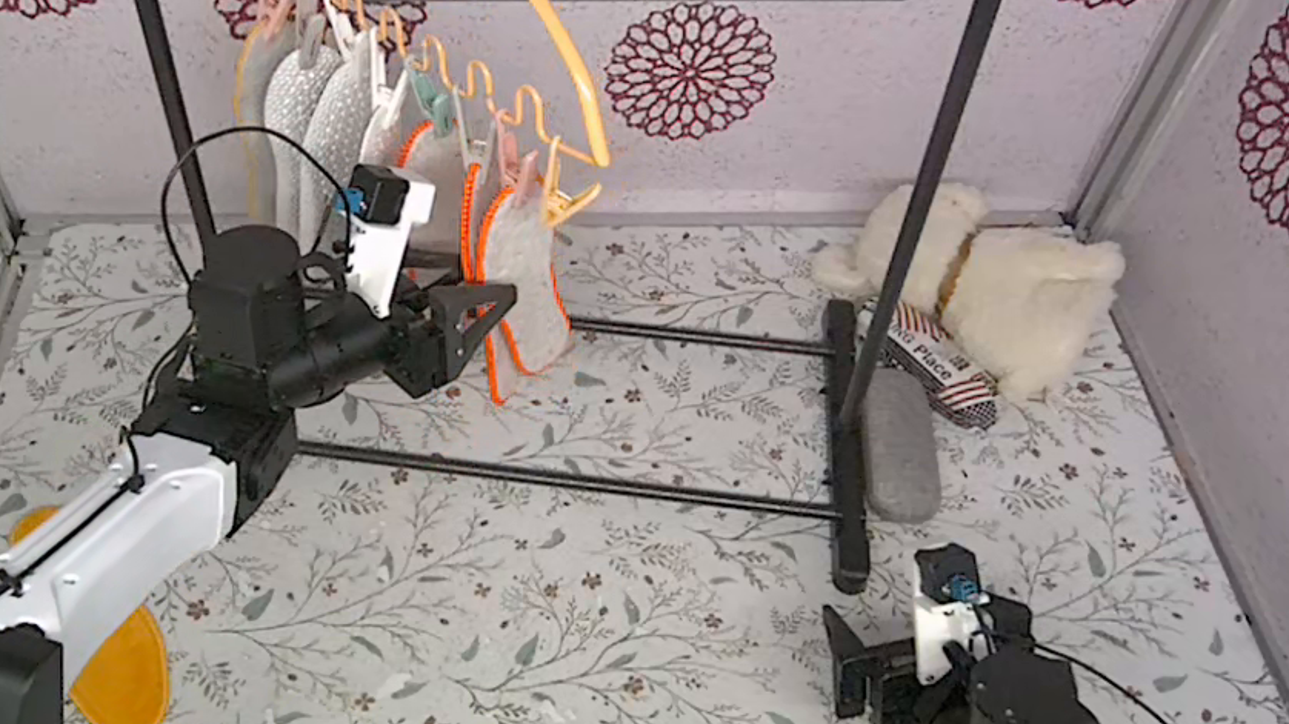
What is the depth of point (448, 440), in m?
1.067
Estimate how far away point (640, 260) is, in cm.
120.8
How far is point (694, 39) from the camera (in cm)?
112.4
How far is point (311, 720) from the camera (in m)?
0.896
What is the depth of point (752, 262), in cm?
120.9
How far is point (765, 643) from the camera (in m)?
0.934
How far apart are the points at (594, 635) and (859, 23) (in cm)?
63.5
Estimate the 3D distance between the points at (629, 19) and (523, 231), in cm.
41.0
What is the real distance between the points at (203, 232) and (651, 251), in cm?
48.5
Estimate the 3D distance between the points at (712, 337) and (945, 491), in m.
0.256
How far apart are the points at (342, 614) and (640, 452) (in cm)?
30.8
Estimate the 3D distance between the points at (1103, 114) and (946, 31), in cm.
21.2
